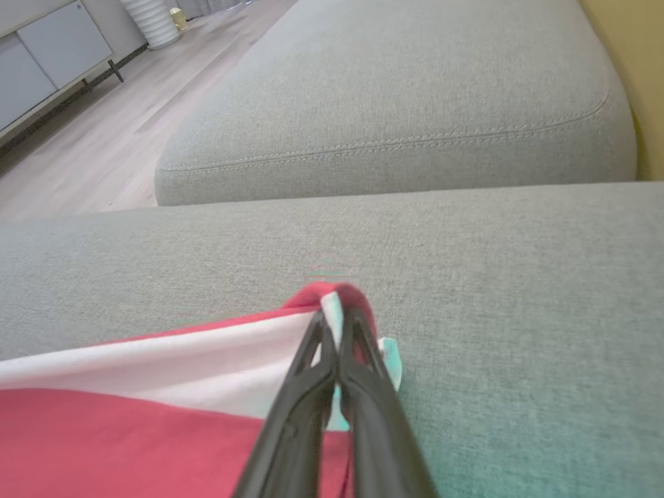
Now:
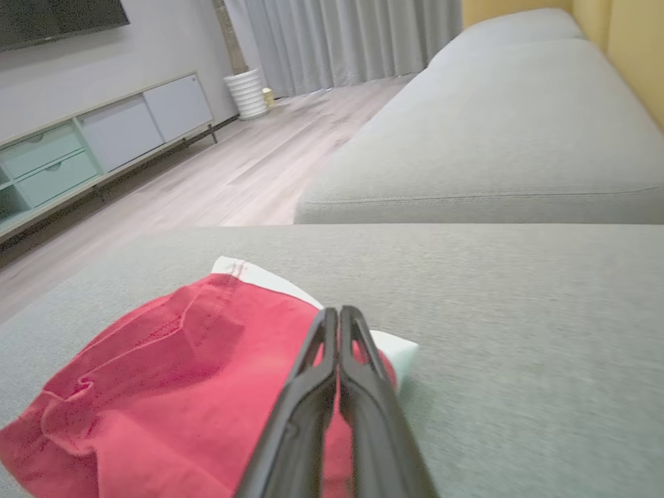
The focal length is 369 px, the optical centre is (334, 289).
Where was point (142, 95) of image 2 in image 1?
[16, 34]
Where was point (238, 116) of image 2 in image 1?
[146, 45]
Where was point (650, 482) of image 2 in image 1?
out of view
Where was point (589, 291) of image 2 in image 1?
[438, 352]
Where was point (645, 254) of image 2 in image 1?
[540, 260]
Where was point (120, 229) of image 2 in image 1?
[16, 203]
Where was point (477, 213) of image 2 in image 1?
[361, 171]
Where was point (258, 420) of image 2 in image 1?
out of view
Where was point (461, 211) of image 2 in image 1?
[342, 169]
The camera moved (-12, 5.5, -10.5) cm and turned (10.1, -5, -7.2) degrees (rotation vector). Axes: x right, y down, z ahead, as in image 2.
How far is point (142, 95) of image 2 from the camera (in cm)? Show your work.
In image 1: (16, 34)
Lens distortion: too large to triangulate
Estimated depth ≈ 226.6 cm
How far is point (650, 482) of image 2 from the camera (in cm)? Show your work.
In image 1: out of view, so can't triangulate
Estimated depth ≈ 14.7 cm
